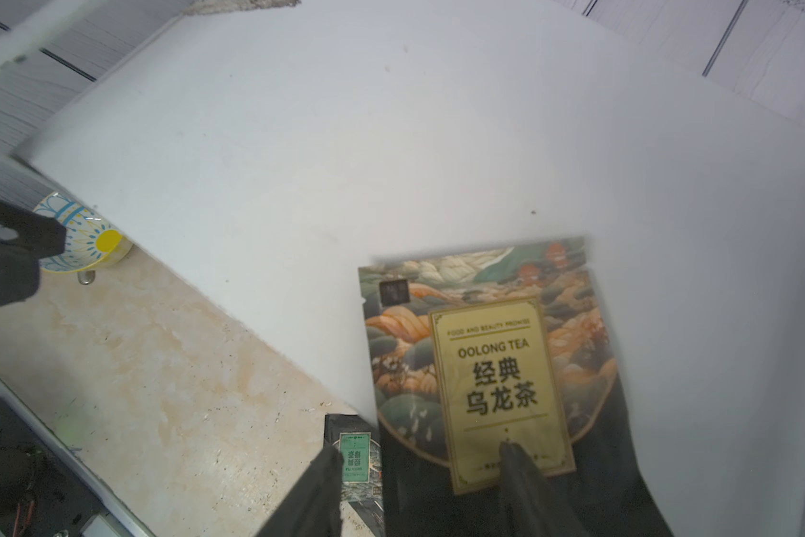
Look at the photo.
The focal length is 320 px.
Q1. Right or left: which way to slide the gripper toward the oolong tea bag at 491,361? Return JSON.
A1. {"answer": "right"}

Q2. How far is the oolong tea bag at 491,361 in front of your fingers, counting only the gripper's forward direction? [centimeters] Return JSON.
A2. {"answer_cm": 1.7}

